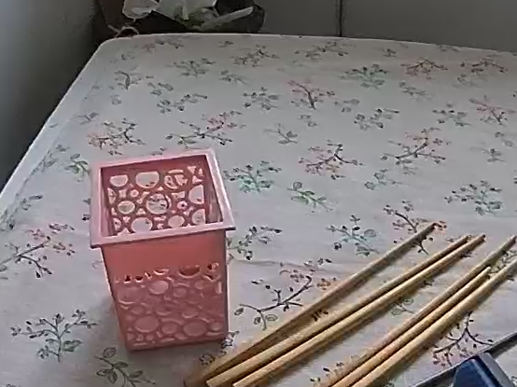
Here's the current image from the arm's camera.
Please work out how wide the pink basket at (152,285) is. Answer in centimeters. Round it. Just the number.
7

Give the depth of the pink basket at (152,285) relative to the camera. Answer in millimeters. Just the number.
330

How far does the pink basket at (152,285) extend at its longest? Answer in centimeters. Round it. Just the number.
12

